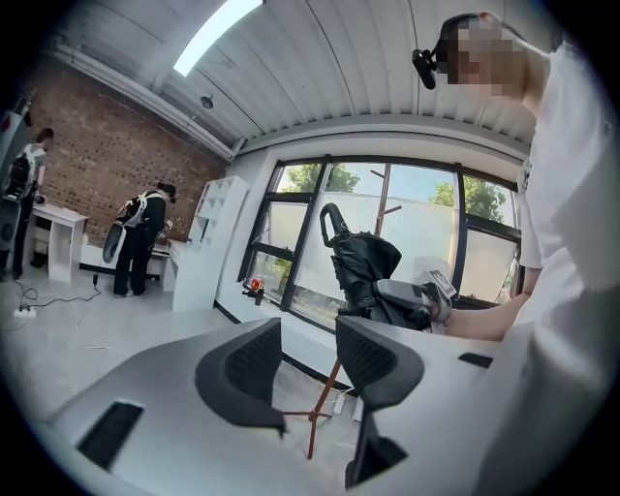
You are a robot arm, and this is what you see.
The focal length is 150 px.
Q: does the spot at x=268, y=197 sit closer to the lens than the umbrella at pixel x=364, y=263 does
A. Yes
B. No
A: B. No
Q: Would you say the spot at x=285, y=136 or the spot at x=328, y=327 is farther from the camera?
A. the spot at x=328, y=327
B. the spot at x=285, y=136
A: B. the spot at x=285, y=136
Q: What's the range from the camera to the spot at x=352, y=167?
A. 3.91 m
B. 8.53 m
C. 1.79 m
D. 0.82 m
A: C. 1.79 m
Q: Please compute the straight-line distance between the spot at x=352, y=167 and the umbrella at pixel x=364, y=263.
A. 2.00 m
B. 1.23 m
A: A. 2.00 m
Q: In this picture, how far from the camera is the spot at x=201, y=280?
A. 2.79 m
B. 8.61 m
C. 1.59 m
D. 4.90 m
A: C. 1.59 m
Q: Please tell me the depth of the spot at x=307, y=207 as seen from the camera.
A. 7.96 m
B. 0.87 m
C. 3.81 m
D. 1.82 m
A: D. 1.82 m
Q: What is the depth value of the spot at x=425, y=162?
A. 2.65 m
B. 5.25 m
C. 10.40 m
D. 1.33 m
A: D. 1.33 m
